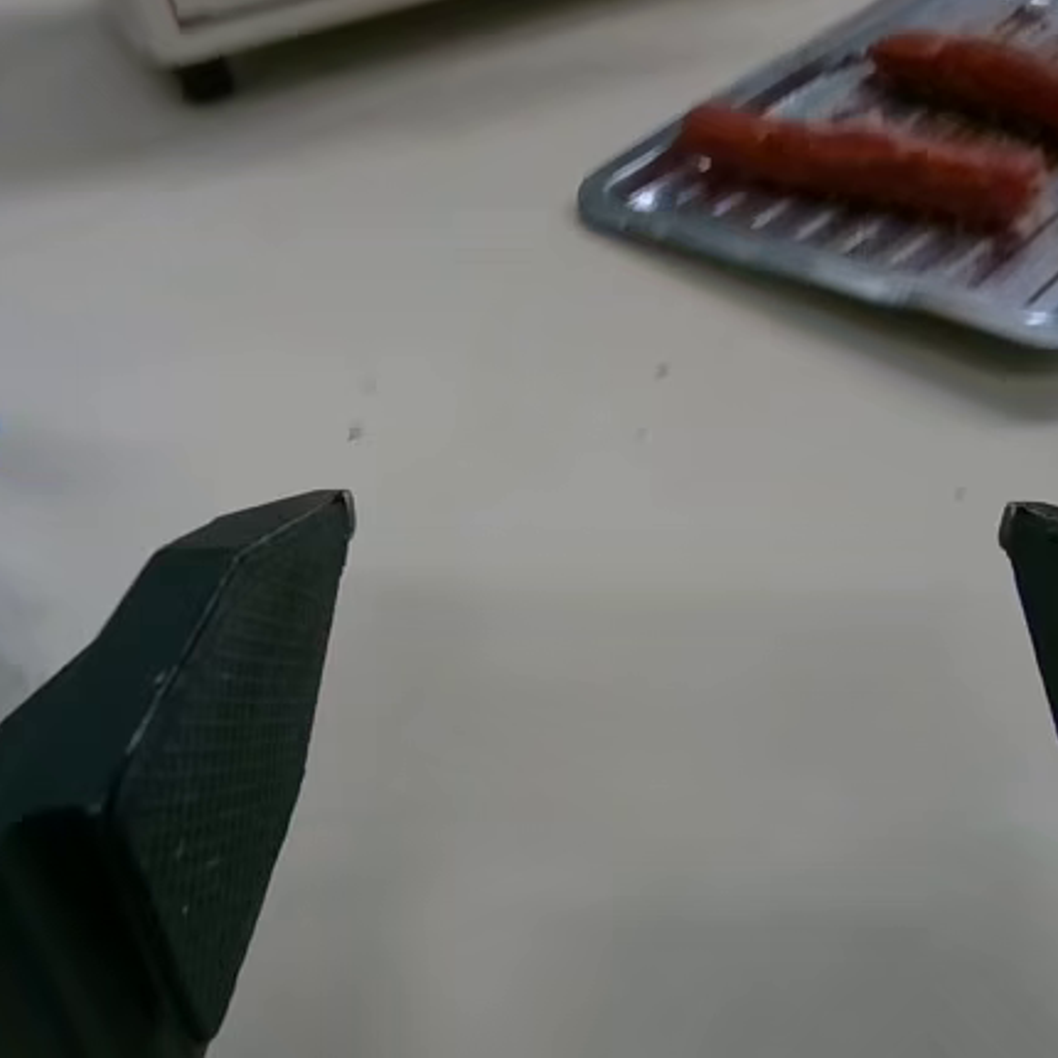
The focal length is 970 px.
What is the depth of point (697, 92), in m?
0.295
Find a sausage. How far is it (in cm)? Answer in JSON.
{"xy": [982, 185], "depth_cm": 21.7}
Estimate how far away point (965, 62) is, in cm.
27.0
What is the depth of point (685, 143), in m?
0.258
